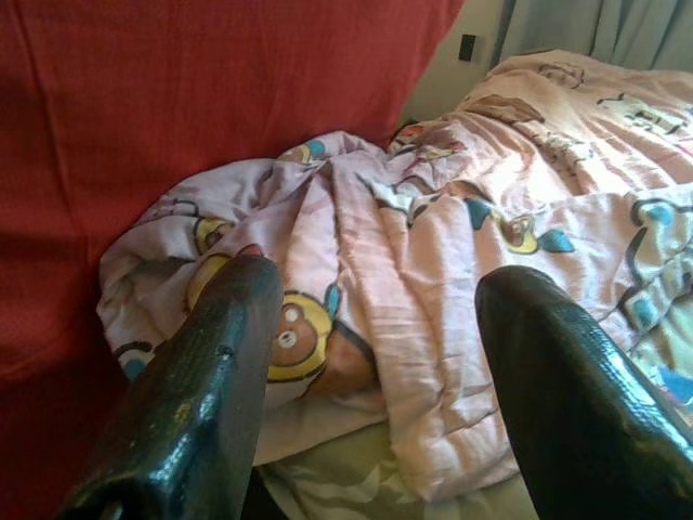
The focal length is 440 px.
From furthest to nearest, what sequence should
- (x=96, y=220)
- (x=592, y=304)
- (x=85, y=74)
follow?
(x=592, y=304) → (x=96, y=220) → (x=85, y=74)

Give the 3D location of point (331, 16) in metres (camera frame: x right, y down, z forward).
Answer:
(-0.019, -0.261, 0.459)

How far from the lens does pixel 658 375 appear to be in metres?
0.40

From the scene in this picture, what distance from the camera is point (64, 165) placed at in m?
0.32

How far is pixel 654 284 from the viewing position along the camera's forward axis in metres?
0.45

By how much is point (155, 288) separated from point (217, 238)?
0.07m

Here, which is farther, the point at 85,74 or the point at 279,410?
the point at 279,410

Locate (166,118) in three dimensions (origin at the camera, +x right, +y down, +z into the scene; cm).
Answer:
(-16.0, -12.5, 37.8)

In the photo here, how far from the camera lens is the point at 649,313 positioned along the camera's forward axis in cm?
44.2

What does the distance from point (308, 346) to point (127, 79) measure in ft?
0.79

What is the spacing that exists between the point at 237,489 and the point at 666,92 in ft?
4.30

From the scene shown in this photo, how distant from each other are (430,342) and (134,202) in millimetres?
305

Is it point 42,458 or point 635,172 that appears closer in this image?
point 42,458

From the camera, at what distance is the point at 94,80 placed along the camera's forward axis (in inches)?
11.71

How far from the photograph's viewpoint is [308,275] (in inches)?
14.31

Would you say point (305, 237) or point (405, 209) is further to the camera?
point (405, 209)

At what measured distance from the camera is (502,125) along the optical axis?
836 millimetres

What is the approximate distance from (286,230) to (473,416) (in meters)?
0.23

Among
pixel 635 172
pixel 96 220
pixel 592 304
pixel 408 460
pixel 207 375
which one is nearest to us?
pixel 207 375

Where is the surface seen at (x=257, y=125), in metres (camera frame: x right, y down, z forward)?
(-0.106, -0.158, 0.500)

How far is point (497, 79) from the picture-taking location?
3.641 feet

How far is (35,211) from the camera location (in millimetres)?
323

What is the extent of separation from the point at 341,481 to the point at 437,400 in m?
0.12
